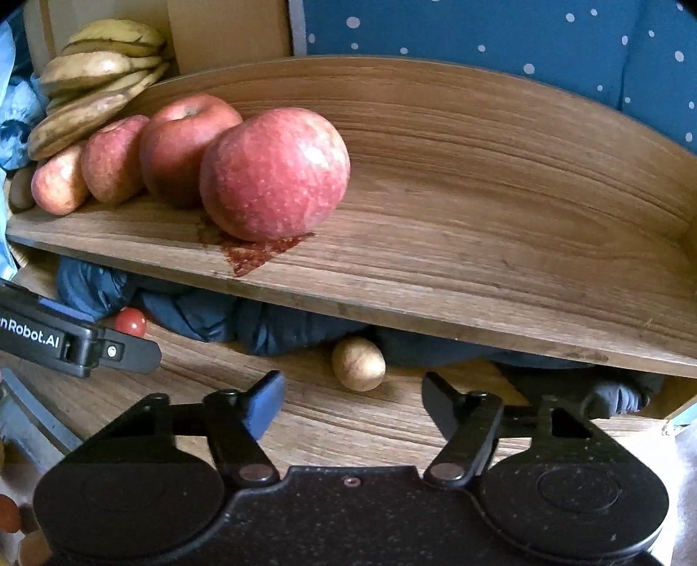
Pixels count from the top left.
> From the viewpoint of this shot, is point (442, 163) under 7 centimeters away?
no
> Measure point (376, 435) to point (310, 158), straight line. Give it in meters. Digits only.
0.133
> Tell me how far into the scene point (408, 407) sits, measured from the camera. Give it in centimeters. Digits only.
16.5
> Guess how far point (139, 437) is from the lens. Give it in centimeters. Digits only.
6.0
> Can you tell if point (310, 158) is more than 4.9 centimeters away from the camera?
yes
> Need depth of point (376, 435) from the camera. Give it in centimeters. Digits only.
15.7
